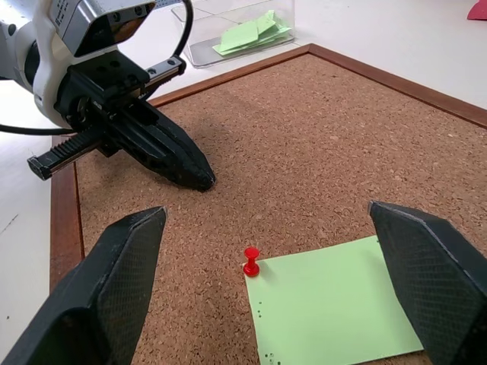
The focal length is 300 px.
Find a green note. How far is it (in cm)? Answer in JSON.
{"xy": [331, 300], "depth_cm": 12.8}
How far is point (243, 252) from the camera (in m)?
0.152
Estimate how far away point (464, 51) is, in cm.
30.1
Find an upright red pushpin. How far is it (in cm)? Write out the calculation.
Position in the image: (249, 261)
Edge pixels: (251, 246), (251, 277)
Size in pixels = 277 - 246 = 31 px
True size ≈ 1.5 cm
Depth = focal length × true size / size in pixels = 300 × 1.5 / 31 = 14.5 cm
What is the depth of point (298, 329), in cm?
12.2
